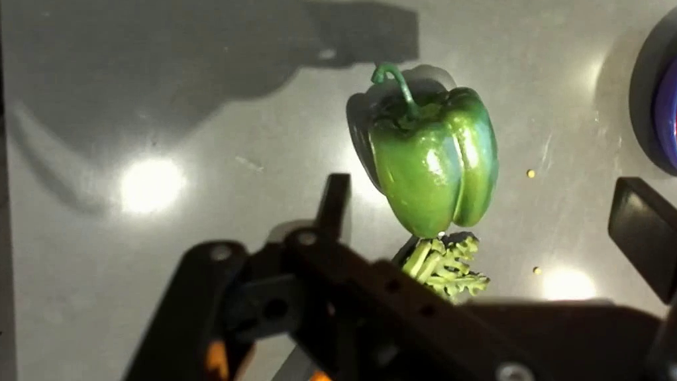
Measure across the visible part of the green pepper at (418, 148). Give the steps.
True span ≈ 7.1 cm
Edge pixels: (374, 158), (493, 132)
Span in the image = √((493 − 374)² + (158 − 132)²) = 122 px
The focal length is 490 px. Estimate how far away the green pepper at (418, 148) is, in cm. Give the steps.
Depth = focal length × true span ÷ span in the image = 490 × 7.1 ÷ 122 = 28.5 cm
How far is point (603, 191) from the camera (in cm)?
38.5
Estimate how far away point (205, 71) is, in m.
0.311
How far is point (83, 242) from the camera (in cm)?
31.4
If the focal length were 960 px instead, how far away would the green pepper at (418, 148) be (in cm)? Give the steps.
Depth = focal length × true span ÷ span in the image = 960 × 7.1 ÷ 122 = 55.9 cm
